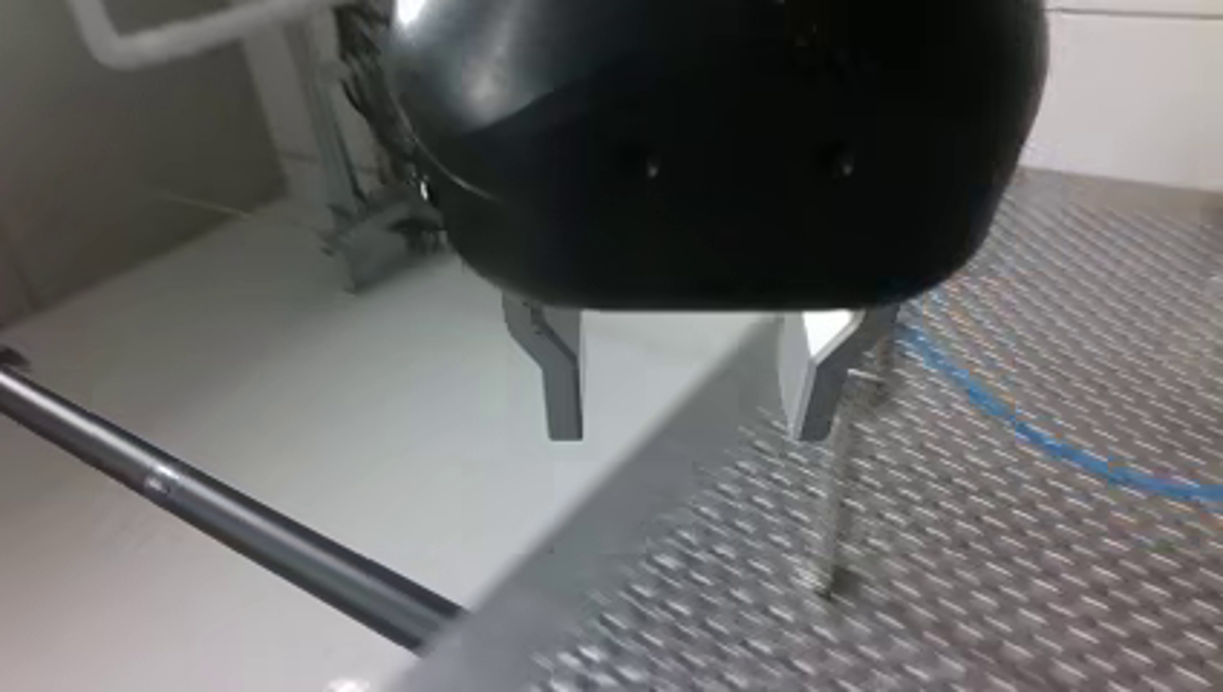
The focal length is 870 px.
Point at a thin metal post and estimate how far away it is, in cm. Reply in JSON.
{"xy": [367, 592], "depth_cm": 45.5}
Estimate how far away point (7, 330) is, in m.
2.199
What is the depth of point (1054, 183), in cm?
73.4
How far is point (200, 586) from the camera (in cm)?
141.9
